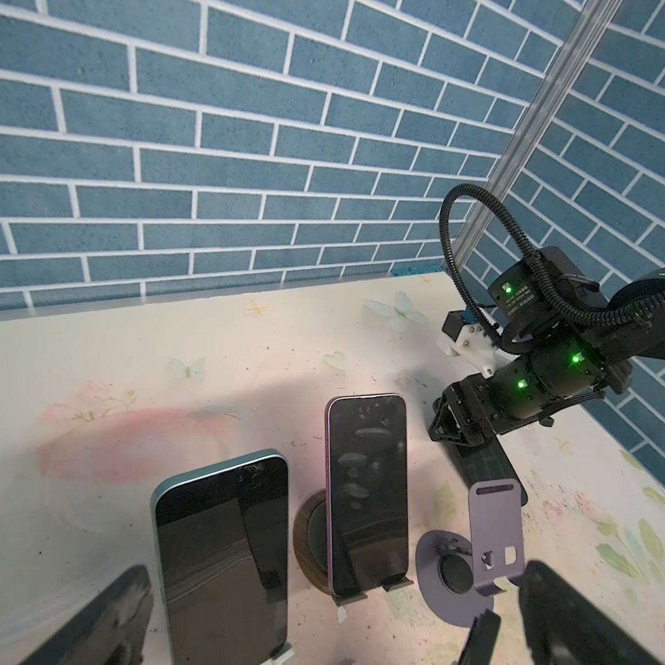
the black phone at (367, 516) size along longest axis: 145 mm.
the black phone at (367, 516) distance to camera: 293 mm.
